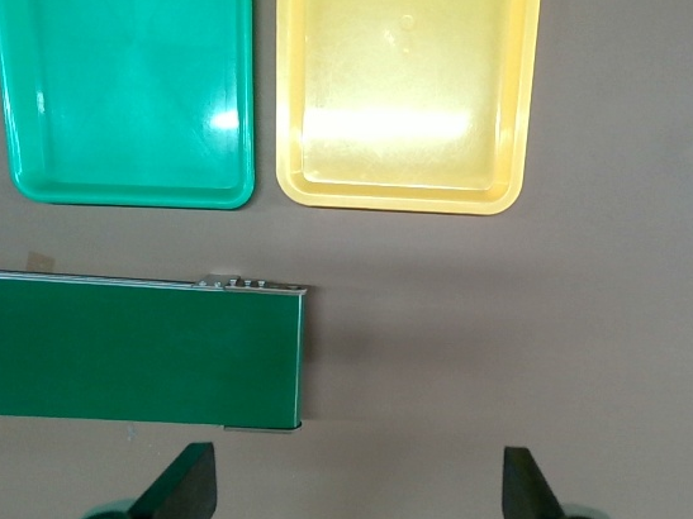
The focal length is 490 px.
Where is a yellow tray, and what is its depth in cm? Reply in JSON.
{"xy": [406, 70], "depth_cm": 52.7}
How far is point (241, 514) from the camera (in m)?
0.619
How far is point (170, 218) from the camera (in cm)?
54.6
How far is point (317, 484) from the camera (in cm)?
61.4
